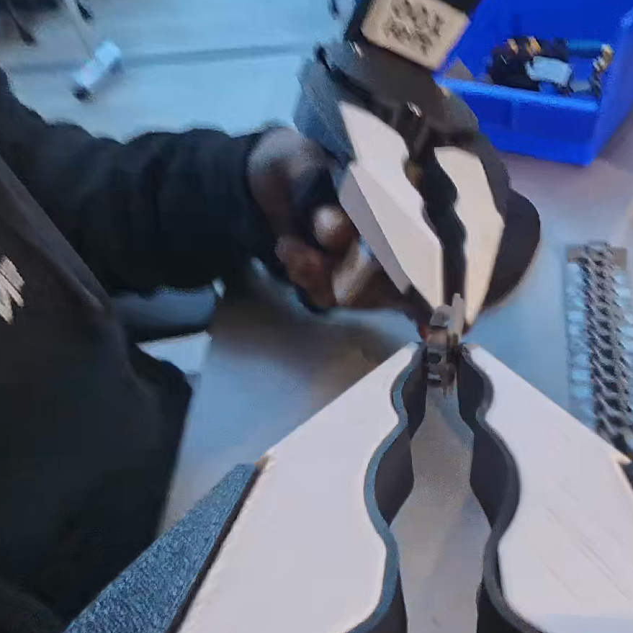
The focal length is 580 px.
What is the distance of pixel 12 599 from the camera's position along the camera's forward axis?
8.39 inches

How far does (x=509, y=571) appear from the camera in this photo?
68 mm

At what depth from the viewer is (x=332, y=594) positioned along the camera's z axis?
70 mm

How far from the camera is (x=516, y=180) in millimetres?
448

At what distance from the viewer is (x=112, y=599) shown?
7.5 centimetres

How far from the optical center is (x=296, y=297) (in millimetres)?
382

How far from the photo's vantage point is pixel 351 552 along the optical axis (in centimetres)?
7.6
